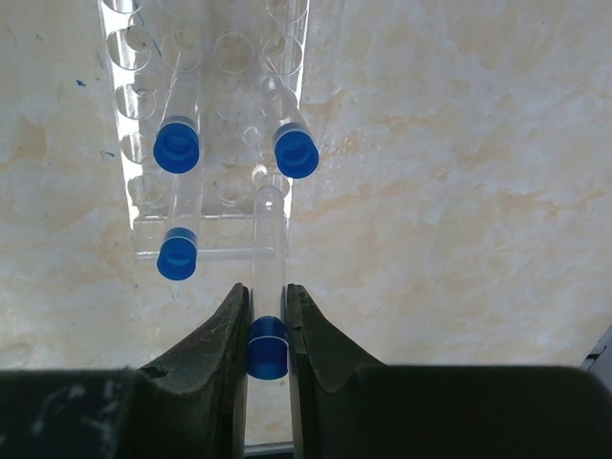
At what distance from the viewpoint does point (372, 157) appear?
0.228m

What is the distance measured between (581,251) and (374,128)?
0.198 meters

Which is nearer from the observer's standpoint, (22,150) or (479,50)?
(22,150)

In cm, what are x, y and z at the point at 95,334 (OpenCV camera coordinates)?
(-13.6, 6.7, 25.7)

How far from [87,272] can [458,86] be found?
0.743 feet

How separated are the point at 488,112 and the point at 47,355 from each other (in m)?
0.306

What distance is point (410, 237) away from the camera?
26.6 cm

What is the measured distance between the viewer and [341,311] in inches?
11.45

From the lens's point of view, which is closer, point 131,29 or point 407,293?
point 131,29

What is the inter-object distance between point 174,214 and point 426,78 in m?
0.147

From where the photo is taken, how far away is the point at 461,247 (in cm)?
28.0

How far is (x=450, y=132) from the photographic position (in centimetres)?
23.0

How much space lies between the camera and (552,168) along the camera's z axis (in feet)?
0.849

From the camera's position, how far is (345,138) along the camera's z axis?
21.8cm

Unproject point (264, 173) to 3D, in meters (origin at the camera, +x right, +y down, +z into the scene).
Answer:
(-0.022, -0.030, 0.218)

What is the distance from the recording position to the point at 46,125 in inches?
7.19

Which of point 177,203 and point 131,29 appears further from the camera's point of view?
point 177,203
